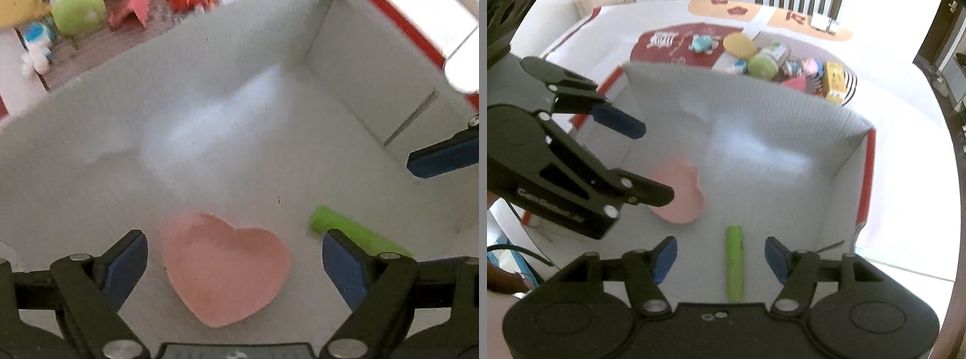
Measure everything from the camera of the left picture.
**Question:** How far is the tray at (223, 128) located from the yellow disc at (2, 7)?
**Answer:** The 3D distance between the tray at (223, 128) and the yellow disc at (2, 7) comes to 23.1 cm.

**Question:** will need to grip the pink heart-shaped dish at (227, 270), how wide is it
**Answer:** Measured across, the pink heart-shaped dish at (227, 270) comes to 7.3 cm.

**Question:** whats closer to the camera the pink heart-shaped dish at (227, 270) or the green jar at (76, 1)
**Answer:** Comparing how far the pink heart-shaped dish at (227, 270) and the green jar at (76, 1) are from the camera, the nearer is the pink heart-shaped dish.

